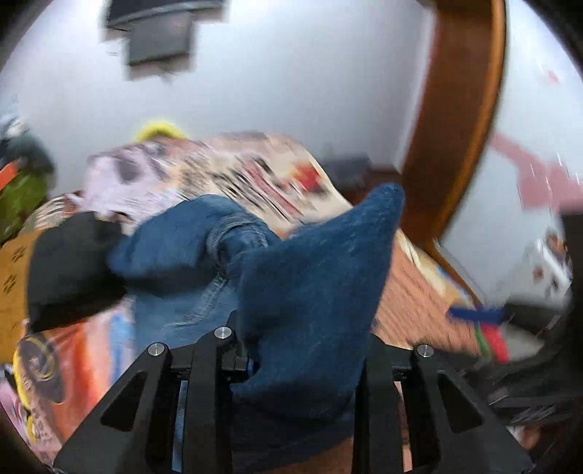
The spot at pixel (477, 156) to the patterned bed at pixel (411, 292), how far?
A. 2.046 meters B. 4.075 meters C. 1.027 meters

C

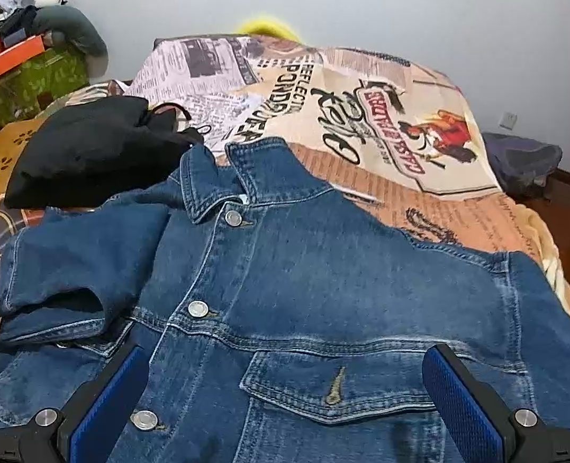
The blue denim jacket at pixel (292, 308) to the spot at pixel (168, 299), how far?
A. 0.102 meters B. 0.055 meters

A

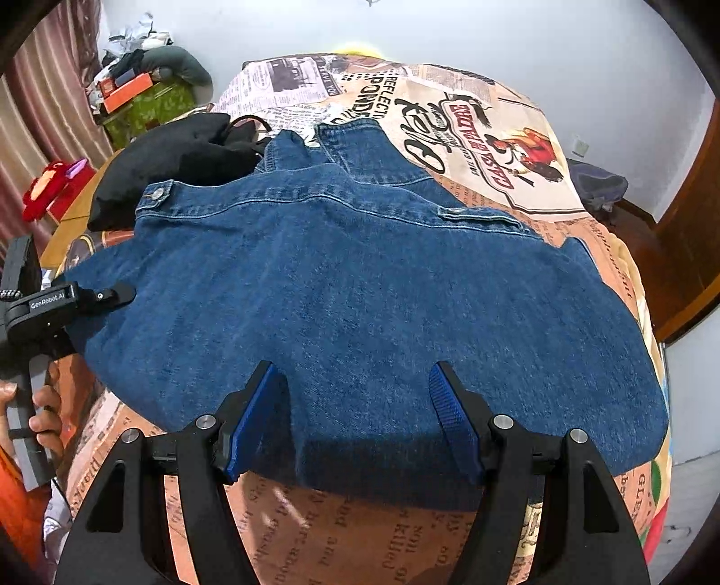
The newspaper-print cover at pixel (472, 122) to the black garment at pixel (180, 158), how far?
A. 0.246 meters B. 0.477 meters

B

